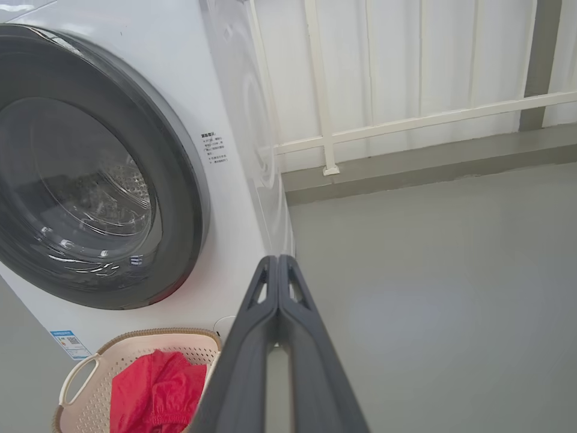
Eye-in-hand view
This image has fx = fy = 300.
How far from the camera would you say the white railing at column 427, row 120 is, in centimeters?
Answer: 109.2 cm
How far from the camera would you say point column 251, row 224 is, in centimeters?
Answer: 45.4 cm
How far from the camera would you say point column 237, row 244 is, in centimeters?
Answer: 47.3 cm
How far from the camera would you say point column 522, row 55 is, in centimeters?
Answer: 101.1 cm
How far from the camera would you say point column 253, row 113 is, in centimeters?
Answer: 52.6 cm
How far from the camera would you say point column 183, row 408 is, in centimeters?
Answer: 43.2 cm
